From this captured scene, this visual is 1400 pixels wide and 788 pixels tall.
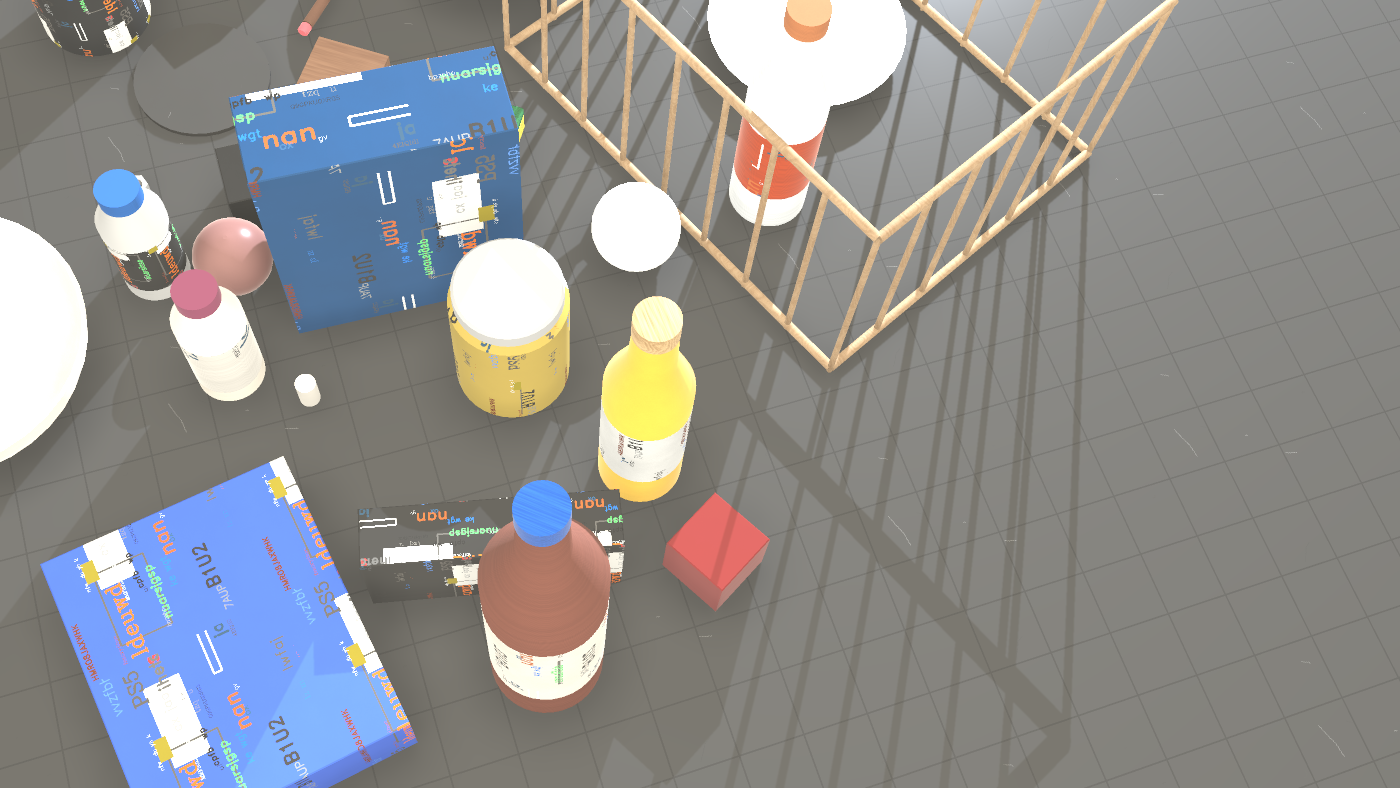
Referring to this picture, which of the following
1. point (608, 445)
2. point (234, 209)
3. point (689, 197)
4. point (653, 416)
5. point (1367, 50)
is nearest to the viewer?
point (653, 416)

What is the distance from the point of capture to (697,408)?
3.749 ft

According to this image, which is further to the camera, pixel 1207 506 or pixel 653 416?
pixel 1207 506

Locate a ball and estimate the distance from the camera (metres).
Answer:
(233, 254), 1.103 metres

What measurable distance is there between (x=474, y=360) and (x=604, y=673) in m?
0.230

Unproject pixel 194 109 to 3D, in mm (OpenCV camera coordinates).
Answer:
(-391, -220, 1206)

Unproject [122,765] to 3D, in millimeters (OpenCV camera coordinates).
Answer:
(-353, 227, 953)

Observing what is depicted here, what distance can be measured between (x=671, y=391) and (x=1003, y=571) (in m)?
0.303

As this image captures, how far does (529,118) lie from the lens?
1232mm

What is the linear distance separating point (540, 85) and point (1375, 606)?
0.743m

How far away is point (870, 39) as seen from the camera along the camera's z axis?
128.0 cm

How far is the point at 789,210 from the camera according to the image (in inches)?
47.07

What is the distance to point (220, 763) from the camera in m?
0.958

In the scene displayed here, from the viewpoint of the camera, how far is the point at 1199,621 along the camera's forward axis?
3.633ft

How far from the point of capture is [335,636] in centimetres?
99.6

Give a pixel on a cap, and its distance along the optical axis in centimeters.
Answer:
(307,390), 109.6 centimeters

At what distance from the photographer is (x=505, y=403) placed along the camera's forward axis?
3.605 feet

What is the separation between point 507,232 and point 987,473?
389 millimetres

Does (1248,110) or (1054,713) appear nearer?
(1054,713)
